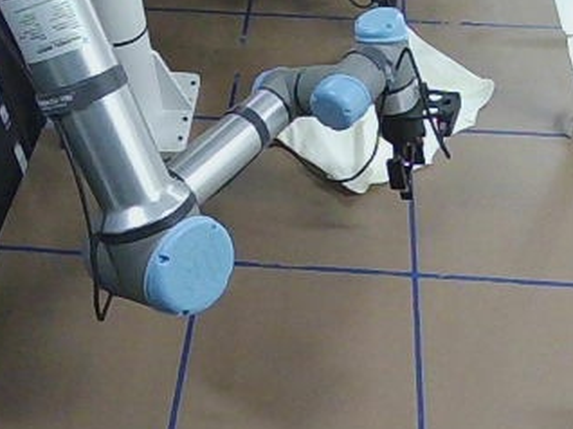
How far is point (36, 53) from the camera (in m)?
0.633
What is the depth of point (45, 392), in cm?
109.7
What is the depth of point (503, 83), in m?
1.551
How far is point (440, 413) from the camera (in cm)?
107.9
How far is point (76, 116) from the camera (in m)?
0.662
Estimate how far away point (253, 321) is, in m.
1.175
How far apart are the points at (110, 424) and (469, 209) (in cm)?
79.1
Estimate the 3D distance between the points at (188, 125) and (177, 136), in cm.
4.8
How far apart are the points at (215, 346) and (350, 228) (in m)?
0.364
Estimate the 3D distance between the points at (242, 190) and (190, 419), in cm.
49.9
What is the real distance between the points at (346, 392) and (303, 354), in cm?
10.1
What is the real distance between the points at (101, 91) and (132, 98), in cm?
3.8
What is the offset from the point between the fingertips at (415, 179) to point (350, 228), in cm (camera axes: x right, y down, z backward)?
-10.9, 8.0, -9.5
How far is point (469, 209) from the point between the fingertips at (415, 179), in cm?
18.3
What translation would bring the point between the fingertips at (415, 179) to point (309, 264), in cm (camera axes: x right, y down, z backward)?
-19.2, 15.2, -4.3
